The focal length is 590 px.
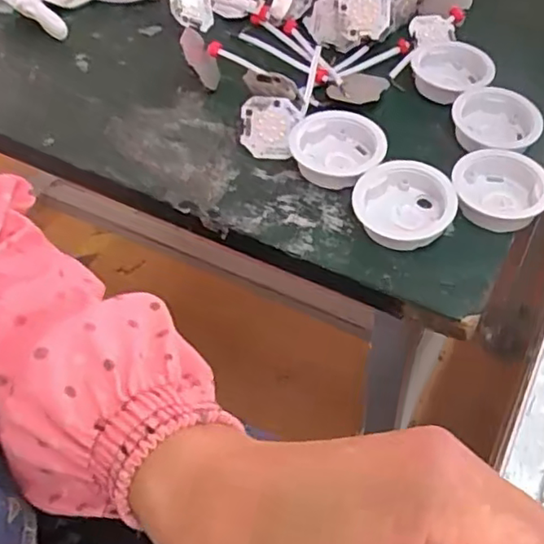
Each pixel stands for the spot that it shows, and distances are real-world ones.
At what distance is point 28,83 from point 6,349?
1.168ft

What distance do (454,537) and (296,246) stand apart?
0.284m

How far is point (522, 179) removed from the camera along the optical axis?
0.427m

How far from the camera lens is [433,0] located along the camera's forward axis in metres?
0.557

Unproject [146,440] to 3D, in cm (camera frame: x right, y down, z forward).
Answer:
(-4.0, 5.6, 21.0)

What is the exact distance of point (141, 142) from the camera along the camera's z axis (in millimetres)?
497

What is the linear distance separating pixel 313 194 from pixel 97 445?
0.903 feet

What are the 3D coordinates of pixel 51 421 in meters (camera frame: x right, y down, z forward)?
(-0.074, 0.052, 0.228)

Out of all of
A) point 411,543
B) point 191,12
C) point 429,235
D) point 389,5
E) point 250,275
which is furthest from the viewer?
point 250,275

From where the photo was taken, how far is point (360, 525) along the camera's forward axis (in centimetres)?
16.4

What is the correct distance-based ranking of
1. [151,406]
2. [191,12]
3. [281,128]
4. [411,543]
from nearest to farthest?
1. [411,543]
2. [151,406]
3. [281,128]
4. [191,12]

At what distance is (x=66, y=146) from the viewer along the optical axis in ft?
1.638

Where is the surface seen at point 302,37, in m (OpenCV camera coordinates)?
(0.031, -0.220, 0.554)

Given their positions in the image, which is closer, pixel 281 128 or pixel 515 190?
pixel 515 190

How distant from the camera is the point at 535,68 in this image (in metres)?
0.545

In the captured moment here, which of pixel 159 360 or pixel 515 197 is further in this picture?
pixel 515 197

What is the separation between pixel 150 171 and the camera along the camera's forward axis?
0.476 meters

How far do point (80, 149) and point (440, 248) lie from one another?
0.947 feet

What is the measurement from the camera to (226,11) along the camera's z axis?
597mm

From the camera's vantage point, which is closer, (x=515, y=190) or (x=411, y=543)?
(x=411, y=543)

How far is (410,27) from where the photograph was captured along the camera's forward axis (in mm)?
541

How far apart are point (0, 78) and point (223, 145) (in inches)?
8.48

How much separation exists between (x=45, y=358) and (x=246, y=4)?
0.477m
